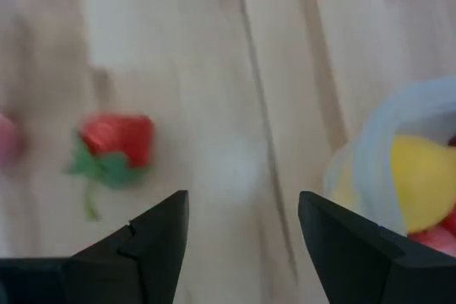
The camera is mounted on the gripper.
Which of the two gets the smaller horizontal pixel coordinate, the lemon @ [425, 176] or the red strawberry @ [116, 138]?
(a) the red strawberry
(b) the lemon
(a)
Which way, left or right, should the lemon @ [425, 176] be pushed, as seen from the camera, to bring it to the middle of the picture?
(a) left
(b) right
(a)
